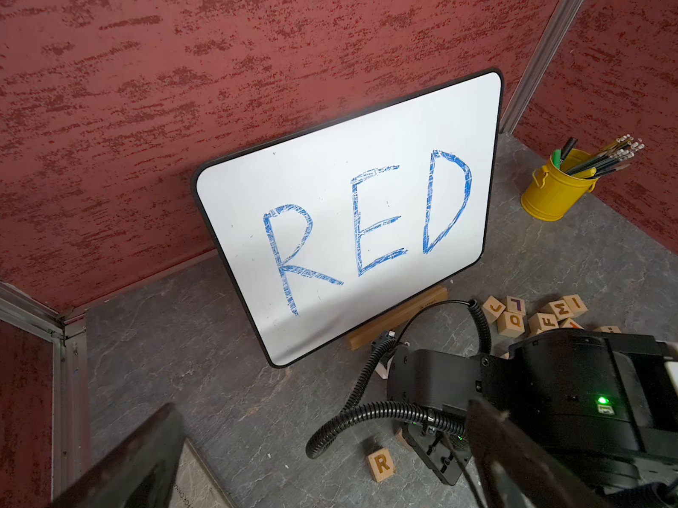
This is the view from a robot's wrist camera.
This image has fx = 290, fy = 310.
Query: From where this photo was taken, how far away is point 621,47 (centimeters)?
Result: 61.8
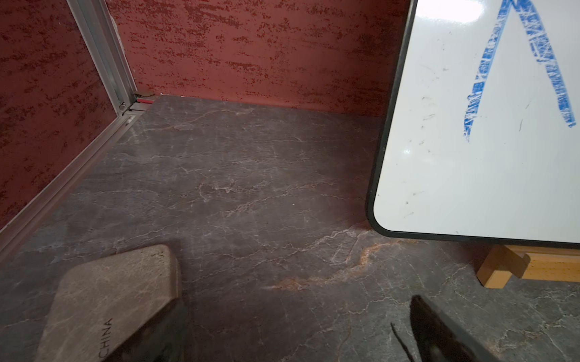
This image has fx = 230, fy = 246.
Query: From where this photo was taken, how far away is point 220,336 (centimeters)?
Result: 16.7
